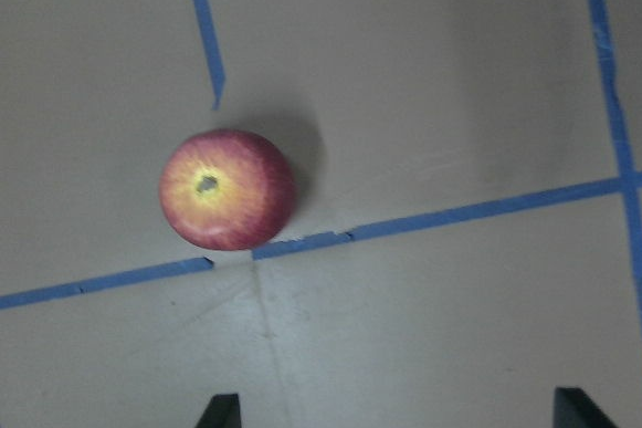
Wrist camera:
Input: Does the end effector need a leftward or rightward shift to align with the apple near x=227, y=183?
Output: left
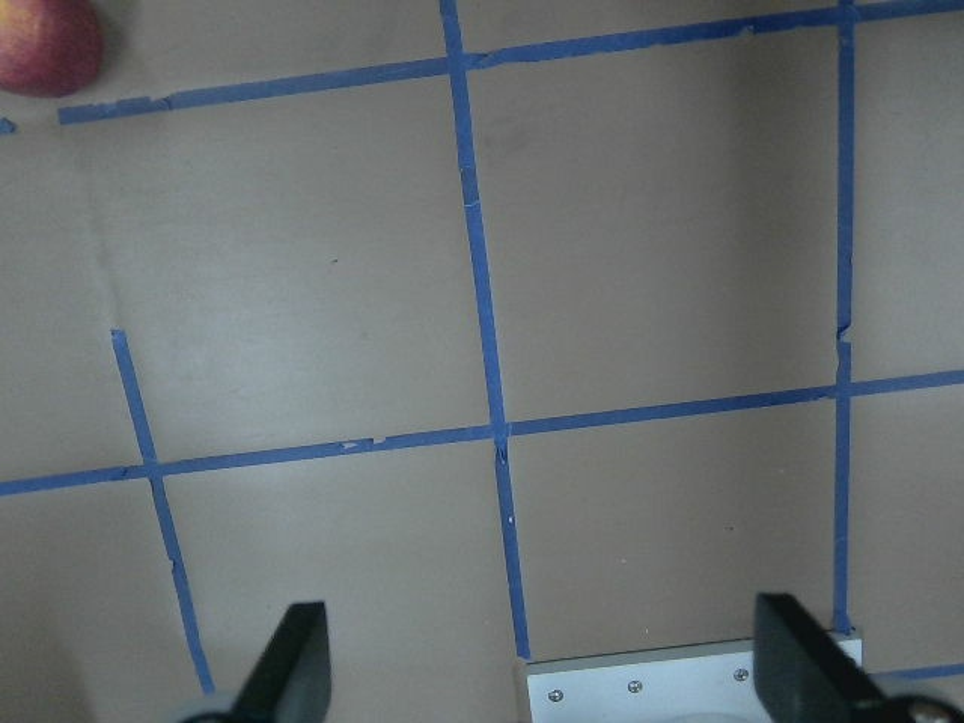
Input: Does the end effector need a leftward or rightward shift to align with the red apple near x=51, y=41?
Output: left
